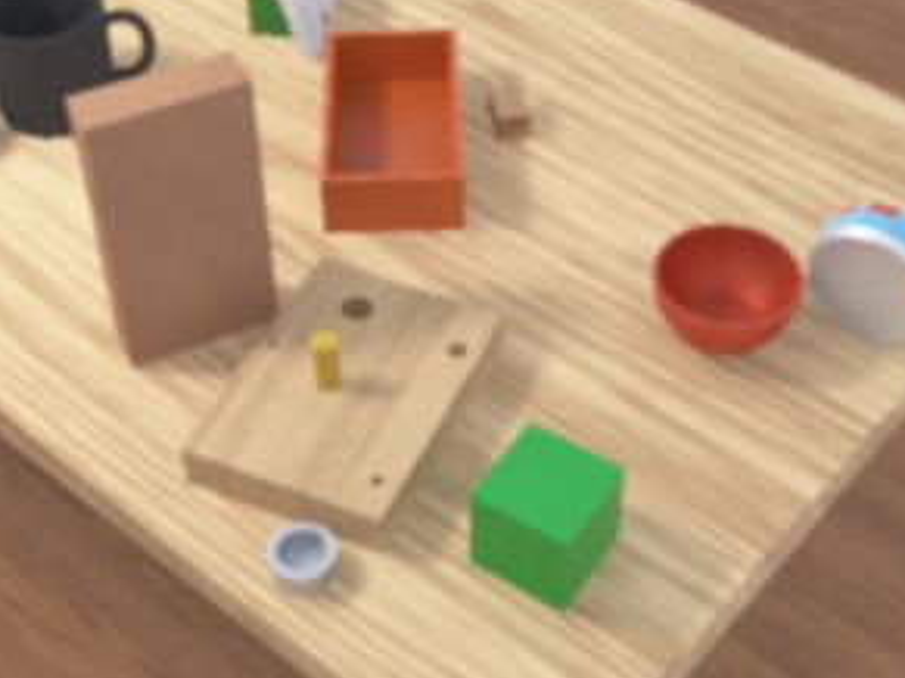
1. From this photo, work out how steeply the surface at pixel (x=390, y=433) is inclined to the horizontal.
0 deg
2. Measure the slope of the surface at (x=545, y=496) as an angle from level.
0 deg
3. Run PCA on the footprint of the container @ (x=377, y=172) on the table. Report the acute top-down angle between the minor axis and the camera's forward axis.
88 deg
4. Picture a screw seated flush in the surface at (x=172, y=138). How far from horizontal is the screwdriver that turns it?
0 deg
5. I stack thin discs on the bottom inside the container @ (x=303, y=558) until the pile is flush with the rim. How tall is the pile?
1.3 cm
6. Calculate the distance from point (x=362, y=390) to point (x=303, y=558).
10.3 cm
